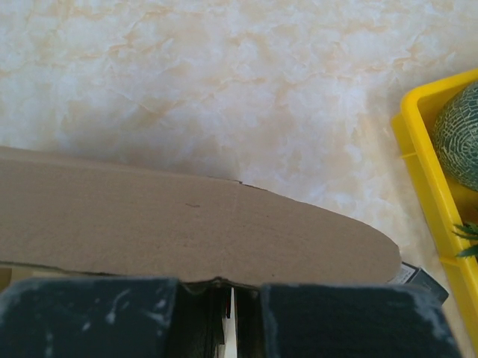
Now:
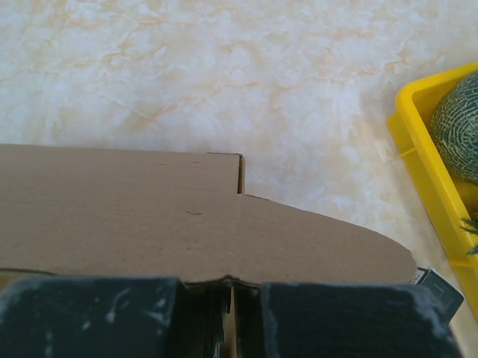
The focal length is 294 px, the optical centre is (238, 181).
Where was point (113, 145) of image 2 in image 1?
[122, 140]
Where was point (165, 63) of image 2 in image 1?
[172, 56]
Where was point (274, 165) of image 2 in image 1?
[278, 163]
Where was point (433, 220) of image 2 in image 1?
[428, 219]
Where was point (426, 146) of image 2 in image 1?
[426, 153]
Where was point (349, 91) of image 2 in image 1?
[355, 88]
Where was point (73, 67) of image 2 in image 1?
[80, 59]
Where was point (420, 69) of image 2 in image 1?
[429, 66]
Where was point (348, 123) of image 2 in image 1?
[353, 121]
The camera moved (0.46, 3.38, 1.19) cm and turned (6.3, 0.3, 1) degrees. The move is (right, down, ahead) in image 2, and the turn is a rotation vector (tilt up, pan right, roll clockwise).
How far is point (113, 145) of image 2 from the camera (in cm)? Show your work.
Match in image 1: (122, 140)
Lens distortion: small
Without the rotation = (122, 140) rotated by (-6.3, -0.3, -1) degrees = (121, 175)
Parallax in y = 175 - 145 = 30 px
Pixels from centre = 175 - 181 = -6 px
Depth = (focal length * move down - pixels from centre * move ahead) / parallax = (294 * 3.38 - (-6) * 1.19) / 30 = (993.72 - (-7.14)) / 30 = 1000.86 / 30 = 33.4 cm
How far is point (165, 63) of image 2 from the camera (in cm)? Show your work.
Match in image 1: (172, 56)
Lens distortion: small
Without the rotation = (172, 56) rotated by (-6.3, -0.3, -1) degrees = (171, 94)
Parallax in y = 94 - 63 = 31 px
Pixels from centre = 94 - 181 = -87 px
Depth = (focal length * move down - pixels from centre * move ahead) / parallax = (294 * 3.38 - (-87) * 1.19) / 31 = (993.72 - (-103.53)) / 31 = 1097.25 / 31 = 35.4 cm
